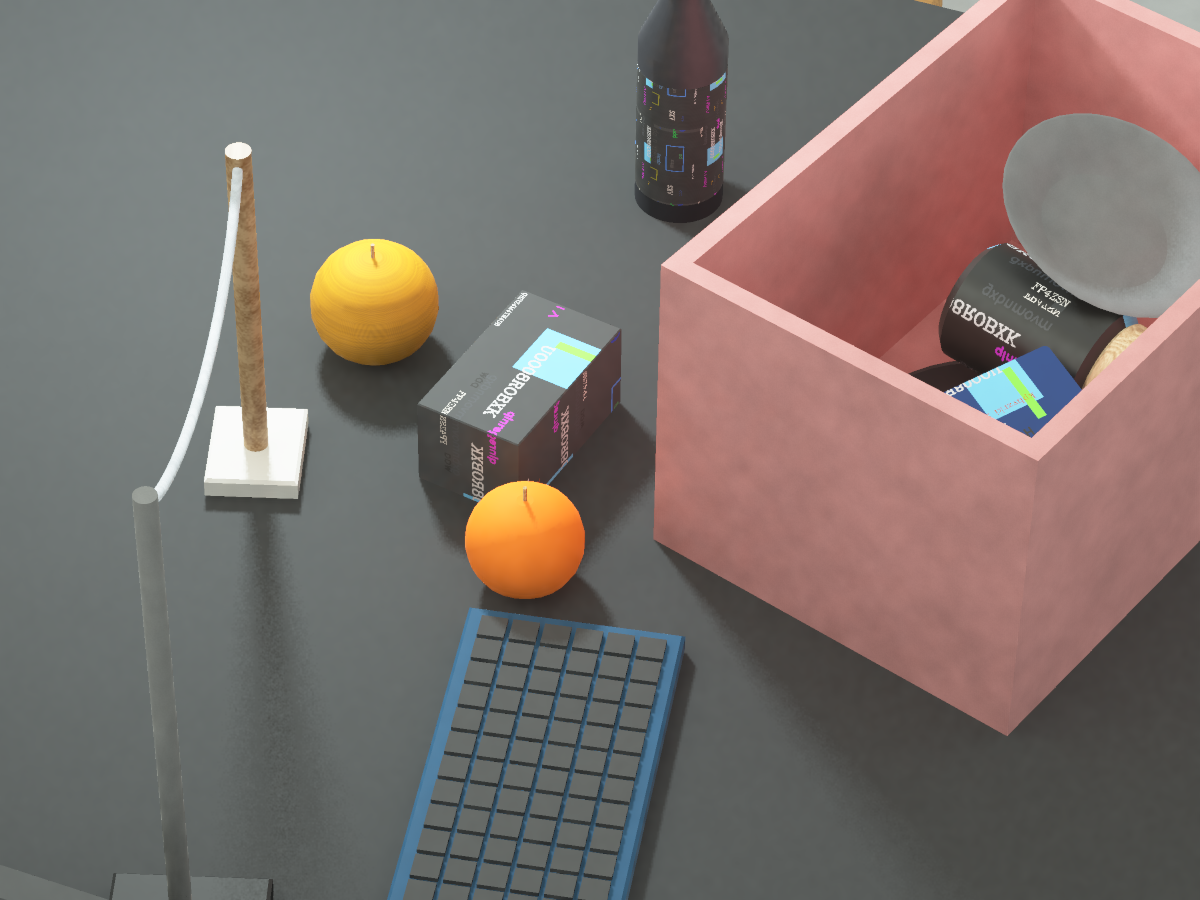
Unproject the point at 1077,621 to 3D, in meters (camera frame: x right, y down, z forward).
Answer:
(0.279, 0.100, 2.457)

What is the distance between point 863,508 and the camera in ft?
7.92

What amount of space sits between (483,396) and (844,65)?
1.570ft

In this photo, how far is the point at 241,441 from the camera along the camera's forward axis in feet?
8.53

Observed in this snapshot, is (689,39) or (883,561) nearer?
(883,561)

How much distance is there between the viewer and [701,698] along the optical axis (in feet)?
8.09

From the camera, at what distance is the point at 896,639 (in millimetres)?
2463

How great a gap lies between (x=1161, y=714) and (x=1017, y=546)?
18.0cm

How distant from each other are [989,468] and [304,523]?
466 millimetres

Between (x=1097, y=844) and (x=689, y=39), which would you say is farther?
(x=689, y=39)

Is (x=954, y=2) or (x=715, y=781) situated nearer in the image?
(x=715, y=781)

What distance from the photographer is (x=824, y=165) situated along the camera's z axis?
2.49m

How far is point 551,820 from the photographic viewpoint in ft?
7.80

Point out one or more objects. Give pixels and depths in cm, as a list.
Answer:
- plate (1106, 211): 252.3 cm

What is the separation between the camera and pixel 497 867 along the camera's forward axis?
92.38 inches

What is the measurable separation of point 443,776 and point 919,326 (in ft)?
1.64

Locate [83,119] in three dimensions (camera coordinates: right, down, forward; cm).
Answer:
(-35.0, -22.4, 285.2)

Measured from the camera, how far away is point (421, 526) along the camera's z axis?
256.8 cm
